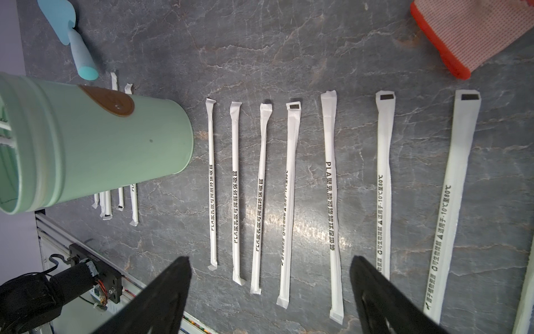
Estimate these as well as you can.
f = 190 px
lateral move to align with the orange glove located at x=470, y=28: right 6 inches
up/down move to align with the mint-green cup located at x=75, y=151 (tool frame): up 1 inch
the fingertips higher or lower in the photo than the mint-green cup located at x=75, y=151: lower
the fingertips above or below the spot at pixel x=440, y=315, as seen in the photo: above
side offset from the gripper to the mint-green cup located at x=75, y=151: left 6 inches
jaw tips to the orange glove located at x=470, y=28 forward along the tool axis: 4 inches
